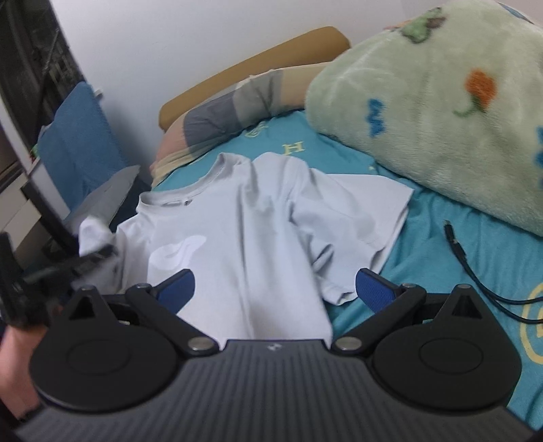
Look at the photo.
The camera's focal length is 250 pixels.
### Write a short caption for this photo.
A gripper reaches toward a rumpled pale garment spread out on a bed.

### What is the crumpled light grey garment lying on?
It is lying on a teal sheet.

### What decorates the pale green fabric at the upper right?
It has scattered orange and blue flower-like motifs.

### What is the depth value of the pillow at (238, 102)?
It's roughly 63.7 cm from the lens.

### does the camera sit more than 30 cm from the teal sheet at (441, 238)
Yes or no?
No

